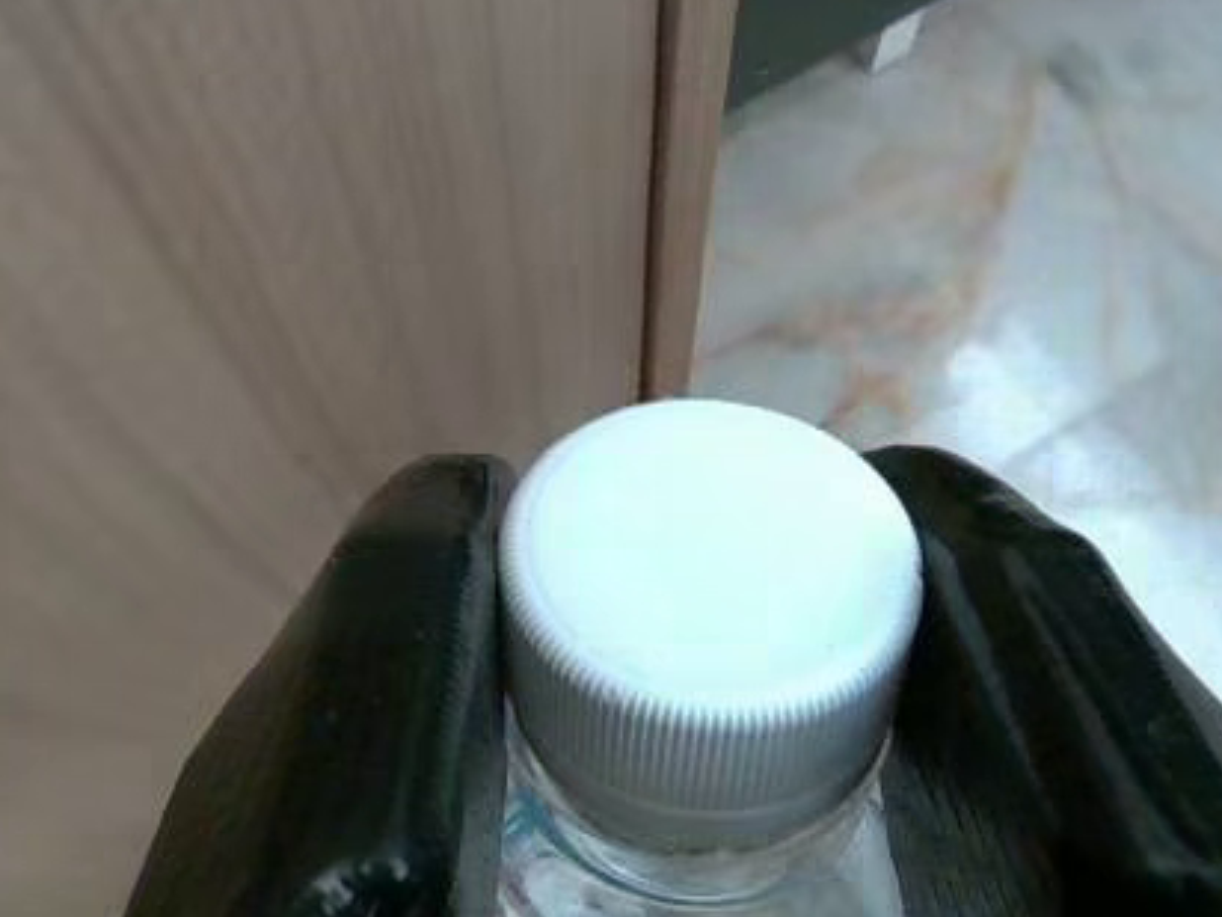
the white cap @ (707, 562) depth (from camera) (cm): 8
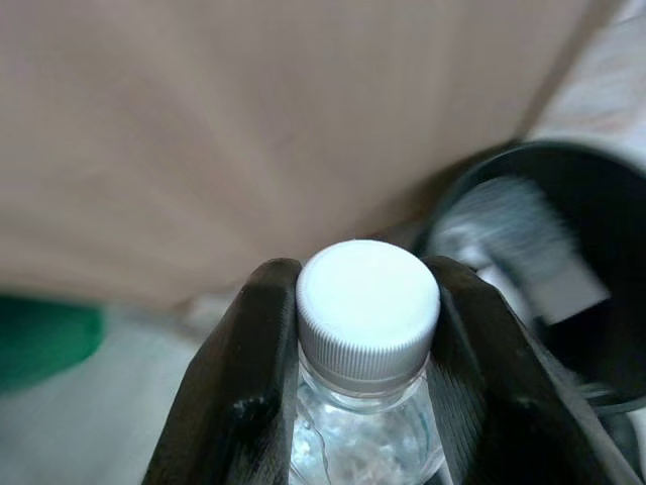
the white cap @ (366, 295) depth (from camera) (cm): 8
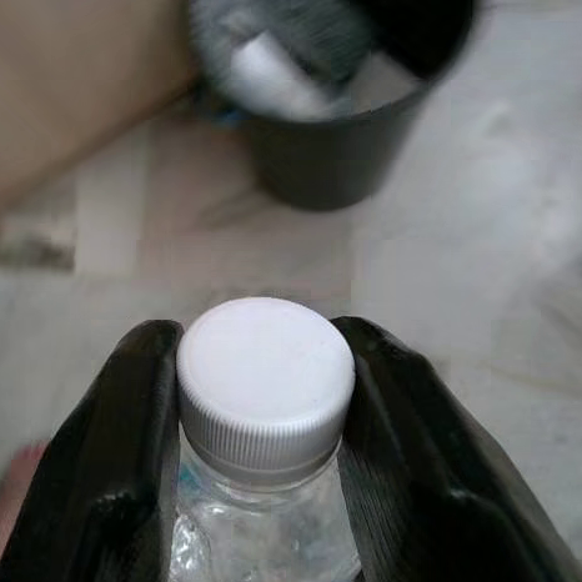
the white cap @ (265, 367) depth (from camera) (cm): 8
